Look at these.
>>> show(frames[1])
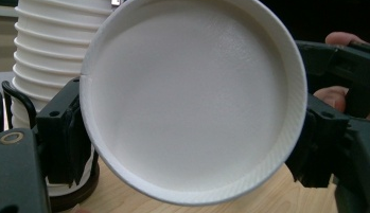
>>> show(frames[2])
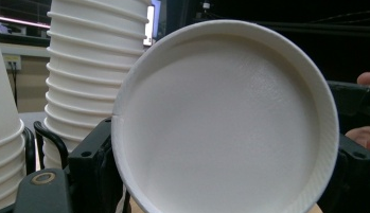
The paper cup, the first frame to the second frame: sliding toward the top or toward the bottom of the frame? Toward the bottom
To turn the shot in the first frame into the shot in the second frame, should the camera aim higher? Yes
